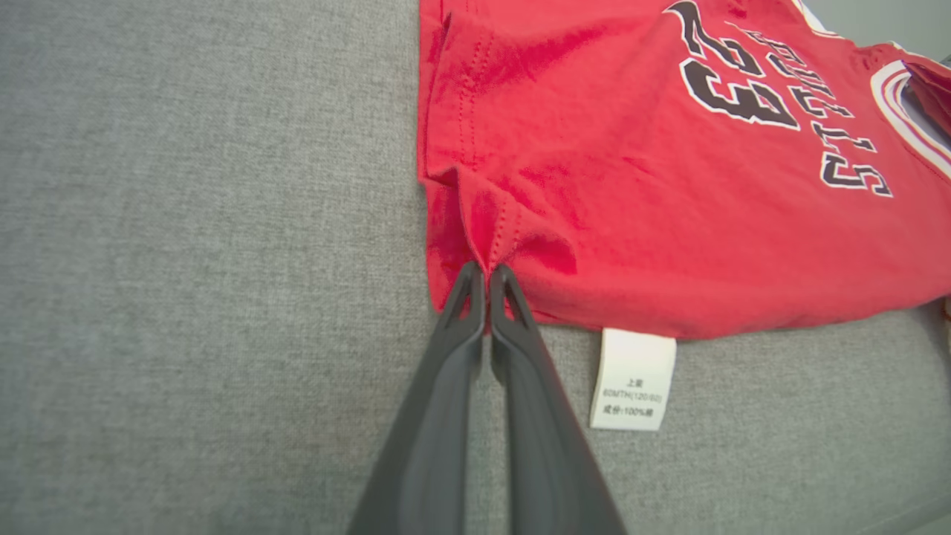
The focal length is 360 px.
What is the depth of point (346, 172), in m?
0.116
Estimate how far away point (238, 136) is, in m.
0.111
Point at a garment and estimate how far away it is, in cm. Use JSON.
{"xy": [678, 157], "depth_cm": 16.3}
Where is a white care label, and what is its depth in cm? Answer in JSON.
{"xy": [639, 355], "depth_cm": 11.9}
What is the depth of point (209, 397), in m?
0.087
